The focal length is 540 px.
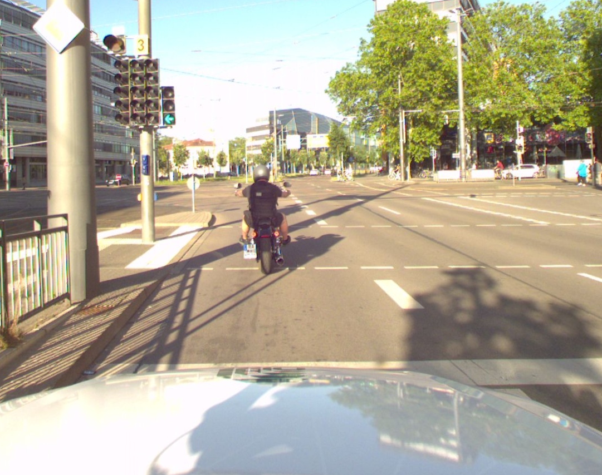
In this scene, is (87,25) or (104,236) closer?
(87,25)

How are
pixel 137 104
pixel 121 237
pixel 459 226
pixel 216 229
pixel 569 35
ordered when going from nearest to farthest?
pixel 137 104
pixel 121 237
pixel 216 229
pixel 459 226
pixel 569 35

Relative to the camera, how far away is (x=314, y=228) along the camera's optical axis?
13.6 m

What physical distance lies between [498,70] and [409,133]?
444 inches

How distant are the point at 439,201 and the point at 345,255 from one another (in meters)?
14.6

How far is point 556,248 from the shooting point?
1046 centimetres

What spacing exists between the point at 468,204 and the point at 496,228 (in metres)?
7.58

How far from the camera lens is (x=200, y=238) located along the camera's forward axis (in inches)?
459

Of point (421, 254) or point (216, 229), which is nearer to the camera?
point (421, 254)

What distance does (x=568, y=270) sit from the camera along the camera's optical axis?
8334mm

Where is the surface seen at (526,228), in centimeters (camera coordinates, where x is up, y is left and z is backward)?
(27, -536, -1369)

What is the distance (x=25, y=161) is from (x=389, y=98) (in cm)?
4972

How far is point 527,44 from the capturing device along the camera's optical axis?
57.5 metres

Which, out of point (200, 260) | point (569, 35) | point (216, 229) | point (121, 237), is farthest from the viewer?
point (569, 35)

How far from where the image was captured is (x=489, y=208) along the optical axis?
775 inches

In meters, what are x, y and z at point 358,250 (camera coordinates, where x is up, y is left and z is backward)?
(-0.19, -0.99, -10.16)

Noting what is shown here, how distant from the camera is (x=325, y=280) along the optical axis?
739cm

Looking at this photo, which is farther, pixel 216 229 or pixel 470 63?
pixel 470 63

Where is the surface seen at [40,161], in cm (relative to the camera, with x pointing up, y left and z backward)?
(1099, 3850, -7571)

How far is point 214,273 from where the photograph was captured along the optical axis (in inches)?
311

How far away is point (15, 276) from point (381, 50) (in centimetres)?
5690

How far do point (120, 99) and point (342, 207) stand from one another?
11.3 metres

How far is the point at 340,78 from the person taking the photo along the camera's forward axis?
200 feet
